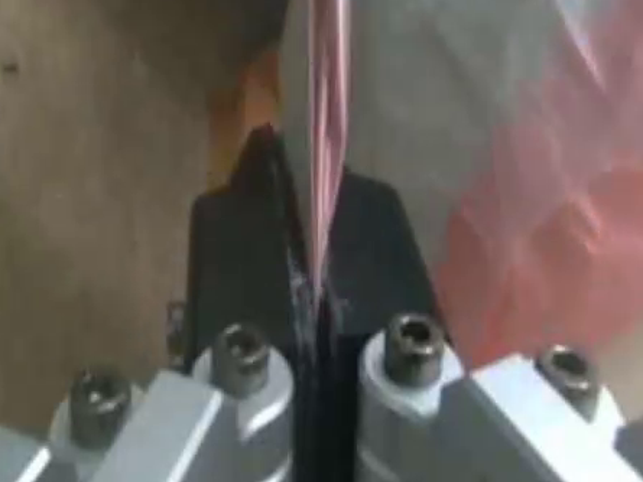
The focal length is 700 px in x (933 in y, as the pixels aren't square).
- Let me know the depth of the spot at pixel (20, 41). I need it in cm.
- That's 60.1cm.
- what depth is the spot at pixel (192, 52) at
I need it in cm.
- Approximately 78.5cm.
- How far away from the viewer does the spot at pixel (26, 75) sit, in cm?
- The depth is 59.9cm.
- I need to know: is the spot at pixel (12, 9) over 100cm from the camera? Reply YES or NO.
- NO
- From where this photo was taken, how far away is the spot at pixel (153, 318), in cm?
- Somewhere near 66.2cm.
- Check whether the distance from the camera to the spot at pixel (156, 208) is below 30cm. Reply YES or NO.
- NO
